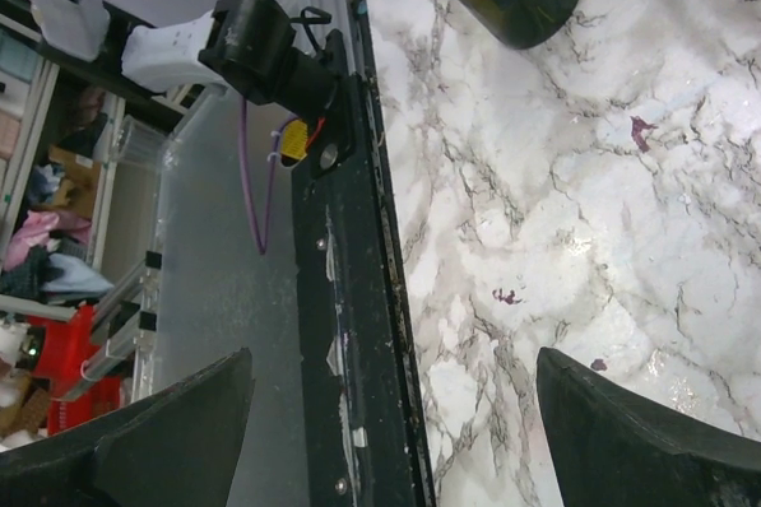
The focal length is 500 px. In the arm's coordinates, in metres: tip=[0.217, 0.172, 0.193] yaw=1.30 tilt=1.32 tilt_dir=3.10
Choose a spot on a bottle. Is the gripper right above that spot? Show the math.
Bottle: pixel (523, 17)
Where the gripper would land: (624, 418)
Offset right in the picture ≈ -0.012 m
Offset up in the picture ≈ 0.287 m
Picture right, in the arm's axes = (cos(yaw), sin(yaw)) = (cos(1.30), sin(1.30)) = (0.267, 0.964)
Picture up, in the arm's axes = (-sin(yaw), cos(yaw)) = (-0.964, 0.267)
Move = offset right × picture right + offset up × picture up = -0.012 × (0.267, 0.964) + 0.287 × (-0.964, 0.267) = (-0.280, 0.065) m
New position = tip + move = (0.217, 0.172) + (-0.280, 0.065) = (-0.063, 0.237) m
Distance to move = √((-0.280)² + 0.065²) = 0.287 m
Lined up (within 0.02 m)? 0.287 ≥ 0.02, so no
